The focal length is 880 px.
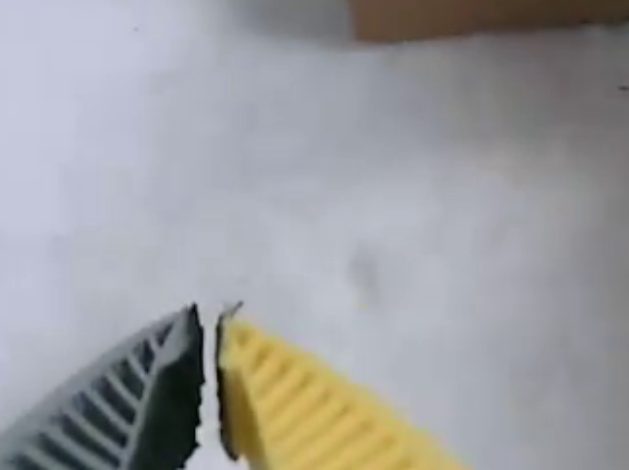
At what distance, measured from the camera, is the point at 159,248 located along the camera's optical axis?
8.81 inches

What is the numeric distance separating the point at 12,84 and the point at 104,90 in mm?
30

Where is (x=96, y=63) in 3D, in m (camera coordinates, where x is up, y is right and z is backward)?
(0.051, -0.065, -0.256)

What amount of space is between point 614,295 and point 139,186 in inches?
4.74

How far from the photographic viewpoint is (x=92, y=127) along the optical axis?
0.246 m

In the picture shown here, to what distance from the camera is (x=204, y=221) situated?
22.5 cm

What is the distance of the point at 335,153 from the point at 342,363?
56 millimetres

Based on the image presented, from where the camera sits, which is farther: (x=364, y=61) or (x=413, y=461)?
(x=364, y=61)

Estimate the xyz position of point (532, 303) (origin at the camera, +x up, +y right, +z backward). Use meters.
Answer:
(-0.015, 0.048, -0.201)

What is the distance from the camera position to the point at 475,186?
0.708 ft

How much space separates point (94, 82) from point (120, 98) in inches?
0.42

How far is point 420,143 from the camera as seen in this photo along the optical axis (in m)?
0.223

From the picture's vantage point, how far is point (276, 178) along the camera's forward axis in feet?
0.748

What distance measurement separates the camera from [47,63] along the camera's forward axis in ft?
0.850

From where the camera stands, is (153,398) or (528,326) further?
(528,326)

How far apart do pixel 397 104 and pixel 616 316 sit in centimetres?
7.5

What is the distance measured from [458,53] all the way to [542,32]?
0.073 ft

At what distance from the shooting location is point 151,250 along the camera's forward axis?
0.736ft

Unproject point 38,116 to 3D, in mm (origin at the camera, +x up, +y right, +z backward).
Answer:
(35, -81, -251)

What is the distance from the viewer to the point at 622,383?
0.620 feet

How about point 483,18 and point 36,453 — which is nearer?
point 36,453
